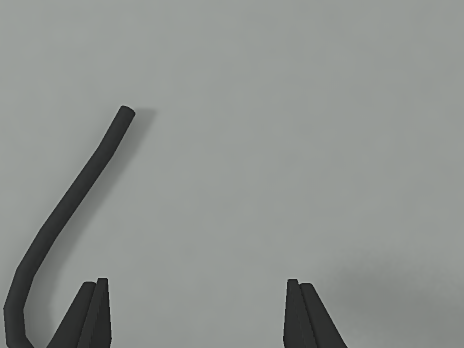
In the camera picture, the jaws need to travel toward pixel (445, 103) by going up.
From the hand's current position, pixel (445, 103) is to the right.
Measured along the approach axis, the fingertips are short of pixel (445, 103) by 74 mm.
